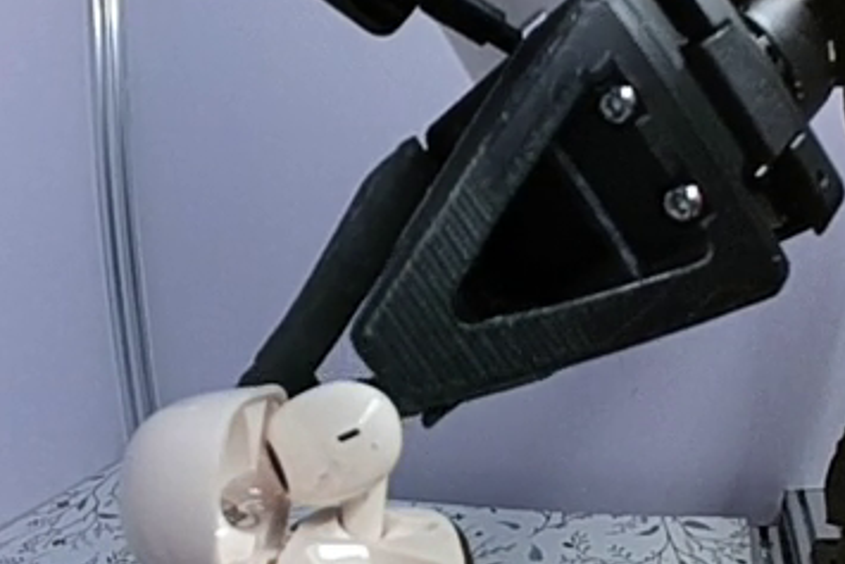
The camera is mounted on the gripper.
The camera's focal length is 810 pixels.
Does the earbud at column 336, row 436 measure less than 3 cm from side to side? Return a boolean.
true
